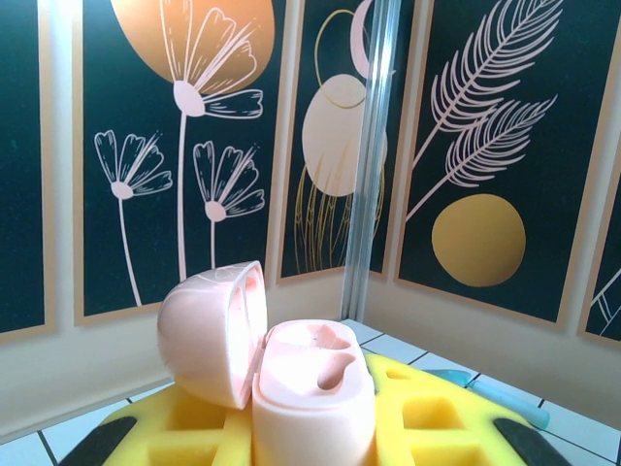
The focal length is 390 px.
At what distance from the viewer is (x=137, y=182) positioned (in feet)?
1.686

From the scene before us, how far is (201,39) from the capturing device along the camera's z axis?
0.542m

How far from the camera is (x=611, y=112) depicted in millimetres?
586

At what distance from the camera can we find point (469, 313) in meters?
0.752

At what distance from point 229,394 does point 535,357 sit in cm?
76.6

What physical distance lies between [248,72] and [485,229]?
0.511 meters

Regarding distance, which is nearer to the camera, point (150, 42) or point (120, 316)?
point (150, 42)

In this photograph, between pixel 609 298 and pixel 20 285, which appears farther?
pixel 609 298

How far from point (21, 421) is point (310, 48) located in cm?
70.8

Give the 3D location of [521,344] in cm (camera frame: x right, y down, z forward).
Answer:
(38.6, 19.8, 69.0)

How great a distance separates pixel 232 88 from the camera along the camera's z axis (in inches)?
23.46

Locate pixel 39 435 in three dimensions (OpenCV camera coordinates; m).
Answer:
(-0.307, 0.228, 0.434)

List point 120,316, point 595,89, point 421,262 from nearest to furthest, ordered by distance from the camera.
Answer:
point 120,316
point 595,89
point 421,262

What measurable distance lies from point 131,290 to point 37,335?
11.8cm

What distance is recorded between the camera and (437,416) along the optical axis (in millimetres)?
67

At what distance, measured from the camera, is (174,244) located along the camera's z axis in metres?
0.570

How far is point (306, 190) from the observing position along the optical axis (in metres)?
0.760

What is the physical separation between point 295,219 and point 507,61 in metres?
0.479

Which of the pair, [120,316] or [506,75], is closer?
[120,316]

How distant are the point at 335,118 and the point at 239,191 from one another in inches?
10.96

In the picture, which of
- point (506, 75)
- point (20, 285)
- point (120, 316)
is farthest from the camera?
point (506, 75)

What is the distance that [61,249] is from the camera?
461mm

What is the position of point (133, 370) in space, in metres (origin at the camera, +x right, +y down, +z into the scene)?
(-0.255, 0.197, 0.554)
